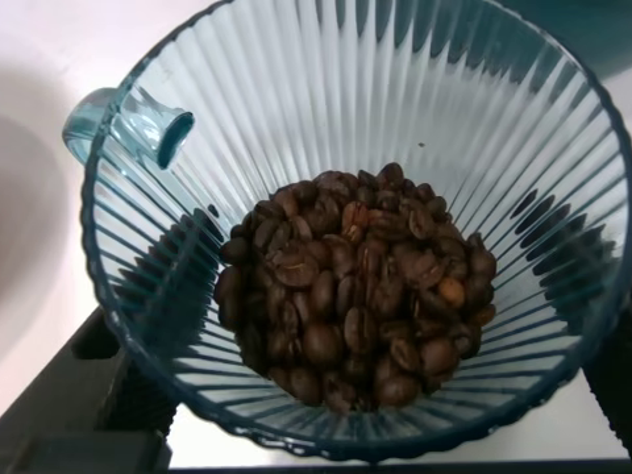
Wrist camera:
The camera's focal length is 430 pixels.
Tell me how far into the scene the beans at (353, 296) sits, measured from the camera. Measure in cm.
around 10.4 cm

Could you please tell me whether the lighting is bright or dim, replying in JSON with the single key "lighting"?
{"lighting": "bright"}

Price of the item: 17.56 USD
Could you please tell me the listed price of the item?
The listed price is 17.56 USD.

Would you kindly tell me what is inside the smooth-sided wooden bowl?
The bowl is ribbed and see-through, not wooden; it holds coffee beans.

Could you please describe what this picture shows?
A clear, bluish ribbed dripper-like bowl with a small loop handle holds a pile of dark roasted coffee beans above a pale surface, with dark gripper parts at the edges.

